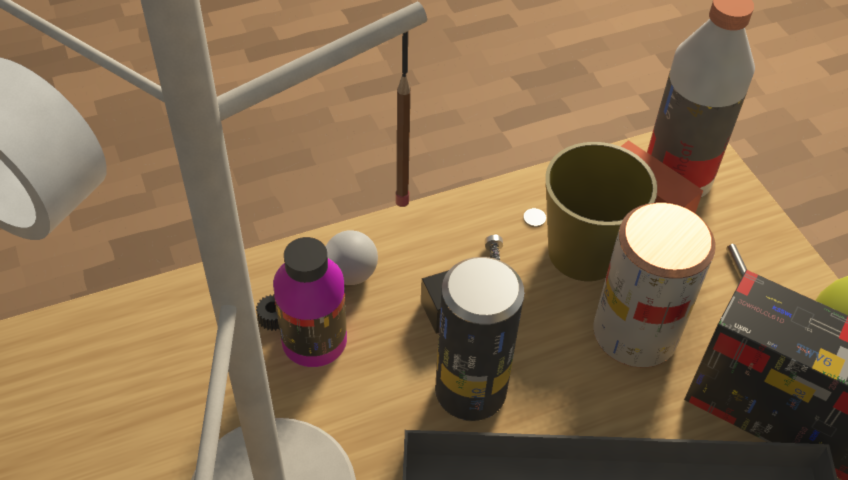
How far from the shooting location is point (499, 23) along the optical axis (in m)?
2.15

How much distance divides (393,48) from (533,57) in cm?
28.7

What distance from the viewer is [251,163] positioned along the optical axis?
1886 mm

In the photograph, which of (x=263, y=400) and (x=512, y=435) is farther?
(x=512, y=435)

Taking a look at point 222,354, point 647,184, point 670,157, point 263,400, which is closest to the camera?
point 222,354

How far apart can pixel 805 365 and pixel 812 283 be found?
0.19m

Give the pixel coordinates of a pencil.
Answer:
(403, 142)

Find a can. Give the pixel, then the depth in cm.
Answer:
[477, 337], 65.3 cm

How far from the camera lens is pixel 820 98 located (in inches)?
80.14

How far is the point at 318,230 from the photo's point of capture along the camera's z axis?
0.85 metres

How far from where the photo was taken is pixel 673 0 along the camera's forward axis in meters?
2.22

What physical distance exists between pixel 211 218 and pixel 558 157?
0.40m

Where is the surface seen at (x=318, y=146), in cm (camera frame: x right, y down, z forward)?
(-19.8, -17.5, 191.8)

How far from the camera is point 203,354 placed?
77.3cm

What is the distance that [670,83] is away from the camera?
81.3 centimetres

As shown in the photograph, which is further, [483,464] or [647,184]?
[647,184]

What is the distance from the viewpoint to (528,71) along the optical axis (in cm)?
206.3

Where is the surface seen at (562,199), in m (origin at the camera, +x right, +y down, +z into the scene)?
(0.112, -0.033, 0.828)

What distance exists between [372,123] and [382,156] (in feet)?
0.29
